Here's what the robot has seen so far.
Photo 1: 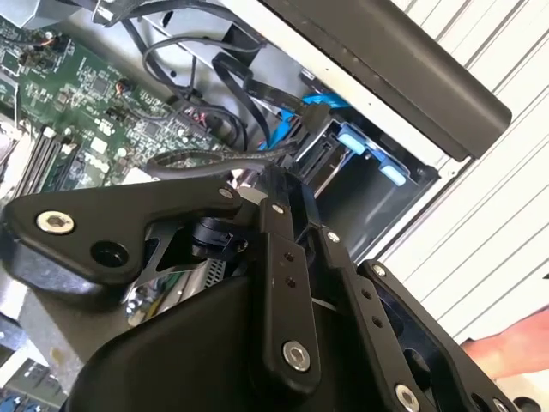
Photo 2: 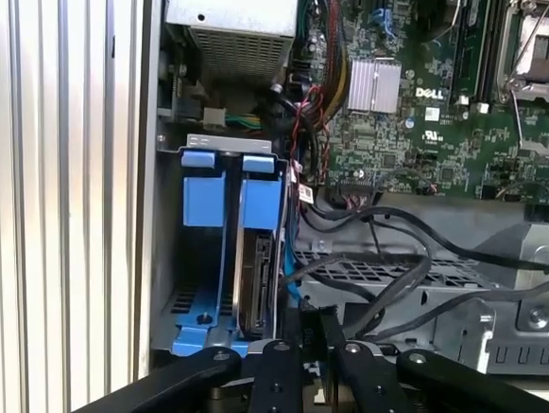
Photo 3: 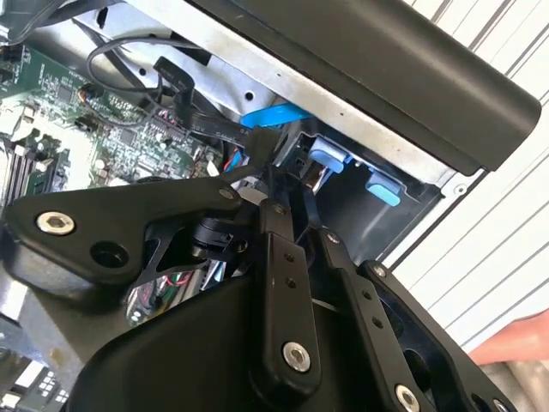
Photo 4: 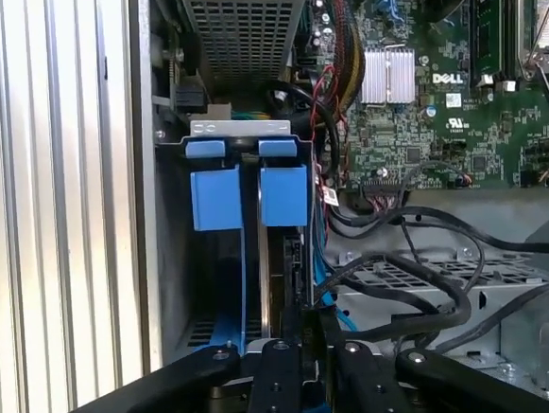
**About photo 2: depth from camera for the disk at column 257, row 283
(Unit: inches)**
8.4 inches

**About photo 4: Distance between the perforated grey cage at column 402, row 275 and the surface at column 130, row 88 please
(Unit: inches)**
10.3 inches

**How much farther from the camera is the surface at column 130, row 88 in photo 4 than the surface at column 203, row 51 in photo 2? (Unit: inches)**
3.7 inches

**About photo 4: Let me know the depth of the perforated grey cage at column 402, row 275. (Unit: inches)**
10.3 inches

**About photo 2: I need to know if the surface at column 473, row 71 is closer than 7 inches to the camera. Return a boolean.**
false

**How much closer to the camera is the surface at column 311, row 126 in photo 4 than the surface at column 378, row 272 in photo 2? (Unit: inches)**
2.4 inches

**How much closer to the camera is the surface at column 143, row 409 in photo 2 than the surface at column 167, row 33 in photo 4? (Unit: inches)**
3.8 inches

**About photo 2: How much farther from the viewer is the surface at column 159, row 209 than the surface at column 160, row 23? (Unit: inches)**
1.1 inches

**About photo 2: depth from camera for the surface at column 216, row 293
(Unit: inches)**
11.5 inches

